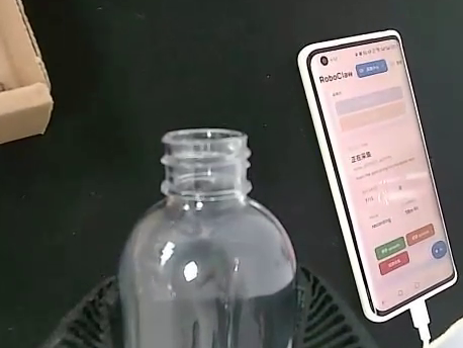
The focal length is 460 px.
distance from the bottle at <207, 286> to the pinkish phone at <356, 79> in cm? 19.9
In this picture, how far from the camera is the pinkish phone in cm? 26.4
What's the physical length of the pinkish phone in cm? 15.9
